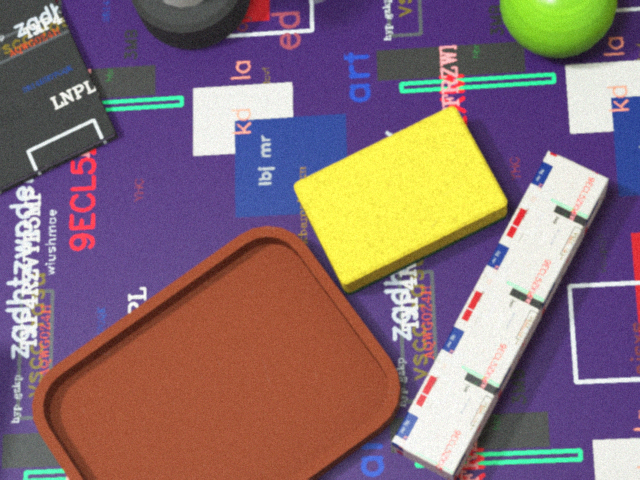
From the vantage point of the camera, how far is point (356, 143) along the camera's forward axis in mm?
1004

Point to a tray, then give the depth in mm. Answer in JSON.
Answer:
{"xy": [224, 376], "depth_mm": 967}

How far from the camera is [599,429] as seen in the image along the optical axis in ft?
3.07

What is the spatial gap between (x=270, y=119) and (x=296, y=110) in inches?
0.70

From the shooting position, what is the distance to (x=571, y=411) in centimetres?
94.1

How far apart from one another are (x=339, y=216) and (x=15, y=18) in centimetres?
26.6

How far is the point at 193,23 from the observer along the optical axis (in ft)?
3.28

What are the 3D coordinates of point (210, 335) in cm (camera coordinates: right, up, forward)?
(-6.8, -5.9, 97.5)

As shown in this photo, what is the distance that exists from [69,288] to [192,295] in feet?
0.26

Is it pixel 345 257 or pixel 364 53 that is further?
pixel 364 53

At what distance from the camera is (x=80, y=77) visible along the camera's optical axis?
1026 millimetres

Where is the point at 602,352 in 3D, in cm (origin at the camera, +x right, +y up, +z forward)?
(17.1, -6.8, 94.9)

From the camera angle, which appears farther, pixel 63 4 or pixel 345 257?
pixel 63 4

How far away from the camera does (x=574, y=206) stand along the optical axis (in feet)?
3.08

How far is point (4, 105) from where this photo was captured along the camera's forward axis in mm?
1027

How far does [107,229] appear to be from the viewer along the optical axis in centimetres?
100.6

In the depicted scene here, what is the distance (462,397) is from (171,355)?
187 mm
